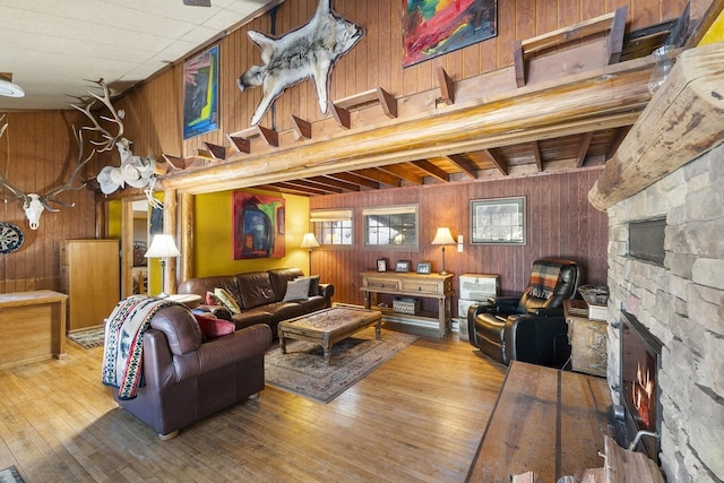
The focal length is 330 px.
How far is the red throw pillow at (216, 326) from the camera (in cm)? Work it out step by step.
Opposite edges: (198, 326), (235, 326)
True size ≈ 29.1 cm
Size in pixels = 235 - 198 = 37 px
Distance = focal length × true size / size in pixels = 330 × 29.1 / 37 = 259.5 cm
